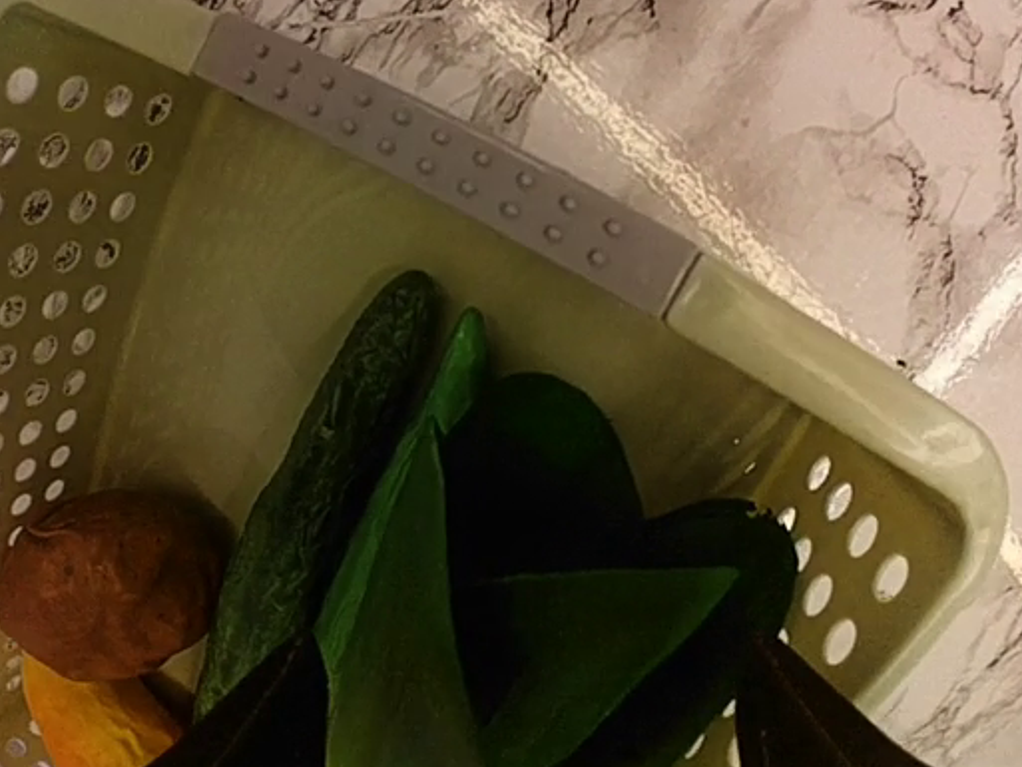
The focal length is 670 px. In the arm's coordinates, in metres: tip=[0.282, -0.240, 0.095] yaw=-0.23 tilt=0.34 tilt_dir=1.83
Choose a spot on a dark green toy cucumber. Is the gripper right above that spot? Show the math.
Dark green toy cucumber: pixel (321, 471)
Spot straight below the gripper: (552, 592)
Gap right in the image ≈ -0.062 m
Gap up in the image ≈ 0.009 m
Image right, in the arm's axes = (cos(yaw), sin(yaw)) = (cos(-0.23), sin(-0.23)) = (0.974, -0.228)
Image up, in the arm's axes = (-sin(yaw), cos(yaw)) = (0.228, 0.974)
Move = gap right × image right + gap up × image up = -0.062 × (0.974, -0.228) + 0.009 × (0.228, 0.974) = (-0.058, 0.023) m
Target = tip + move = (0.282, -0.240) + (-0.058, 0.023) = (0.224, -0.217) m
Length of the move = √((-0.058)² + 0.023²) = 0.062 m
Lined up (within 0.02 m)? 0.062 ≥ 0.02, so no
